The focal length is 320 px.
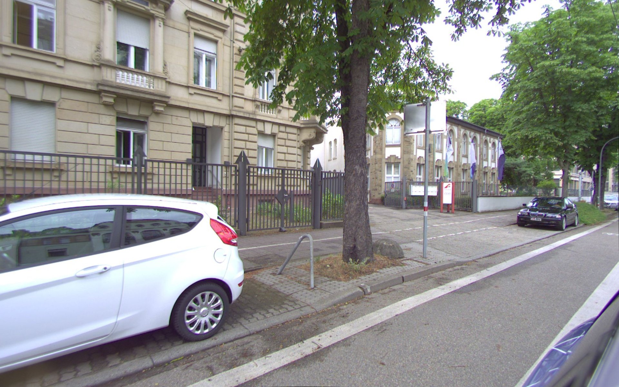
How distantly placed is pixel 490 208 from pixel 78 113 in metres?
22.5

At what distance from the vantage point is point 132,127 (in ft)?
42.2

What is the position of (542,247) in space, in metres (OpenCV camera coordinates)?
(6.65, 1.56, 8.99)

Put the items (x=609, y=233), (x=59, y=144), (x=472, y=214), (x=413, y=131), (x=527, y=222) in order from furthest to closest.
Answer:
(x=472, y=214), (x=527, y=222), (x=609, y=233), (x=59, y=144), (x=413, y=131)

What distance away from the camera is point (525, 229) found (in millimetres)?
13172

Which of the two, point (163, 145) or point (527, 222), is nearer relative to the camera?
point (163, 145)

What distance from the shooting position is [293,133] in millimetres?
17642

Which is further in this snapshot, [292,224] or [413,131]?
[292,224]

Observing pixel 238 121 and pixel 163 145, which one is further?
pixel 238 121

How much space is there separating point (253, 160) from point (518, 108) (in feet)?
50.8

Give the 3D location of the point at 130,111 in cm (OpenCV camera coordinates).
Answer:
(-683, -293, 1251)

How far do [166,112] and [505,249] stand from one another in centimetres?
1309

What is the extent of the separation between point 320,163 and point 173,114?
6.97m

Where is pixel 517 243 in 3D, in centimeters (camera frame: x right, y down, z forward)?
(637, 155, 963)

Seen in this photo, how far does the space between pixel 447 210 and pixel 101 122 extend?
18441mm

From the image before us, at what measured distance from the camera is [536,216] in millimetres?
13810

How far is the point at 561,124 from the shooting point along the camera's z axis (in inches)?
681

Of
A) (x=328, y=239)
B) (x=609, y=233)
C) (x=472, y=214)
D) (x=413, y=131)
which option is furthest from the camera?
(x=472, y=214)

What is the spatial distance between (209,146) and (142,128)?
3832 millimetres

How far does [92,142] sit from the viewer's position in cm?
1172

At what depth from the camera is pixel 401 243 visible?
8798 millimetres

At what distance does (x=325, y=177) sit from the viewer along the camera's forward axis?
37.2ft

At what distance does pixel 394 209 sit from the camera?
67.1ft
